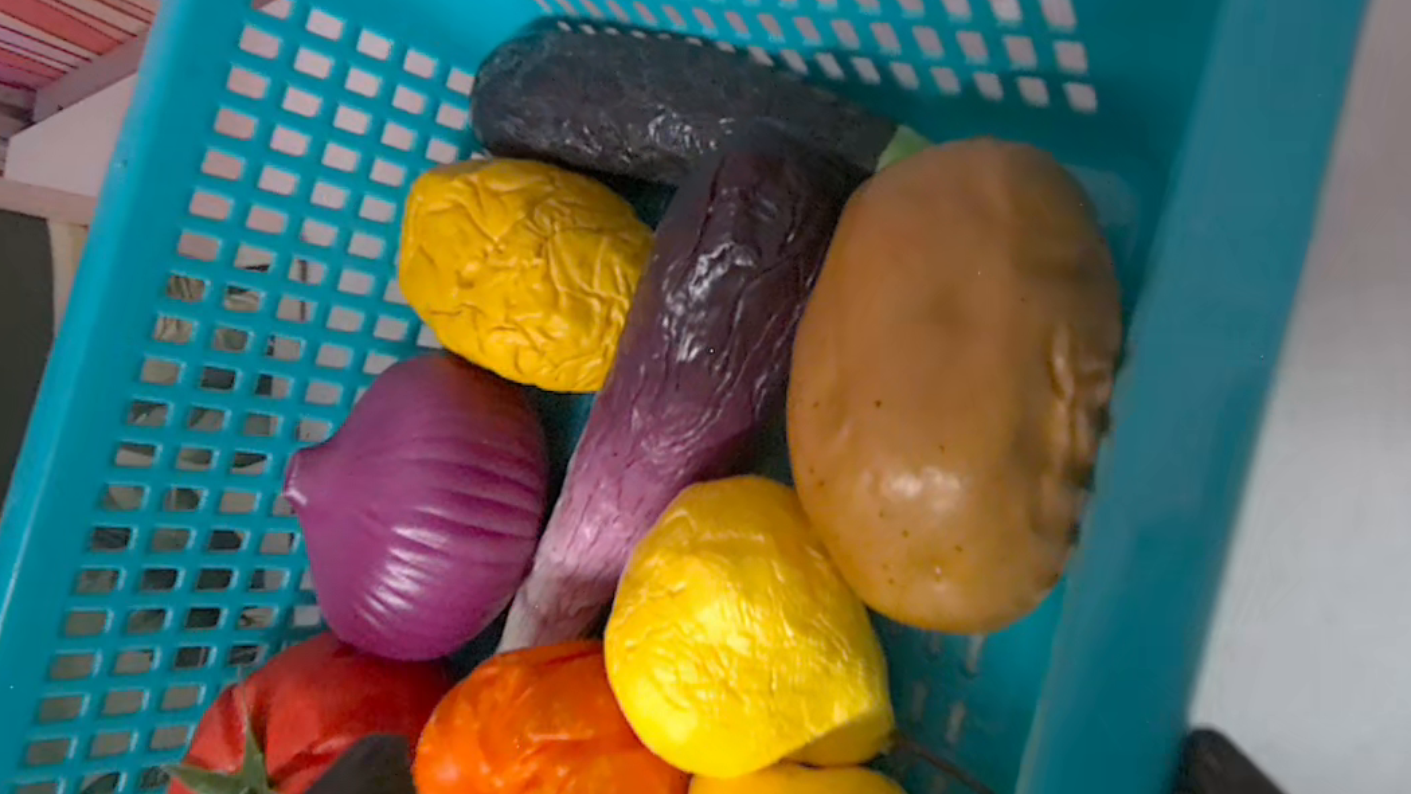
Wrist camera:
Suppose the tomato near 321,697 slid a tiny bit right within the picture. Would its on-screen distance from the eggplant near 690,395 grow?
No.
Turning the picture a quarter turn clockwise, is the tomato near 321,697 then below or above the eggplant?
Above.
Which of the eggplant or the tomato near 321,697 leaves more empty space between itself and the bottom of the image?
The eggplant.
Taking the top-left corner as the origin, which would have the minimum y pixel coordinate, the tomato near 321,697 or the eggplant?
The eggplant.
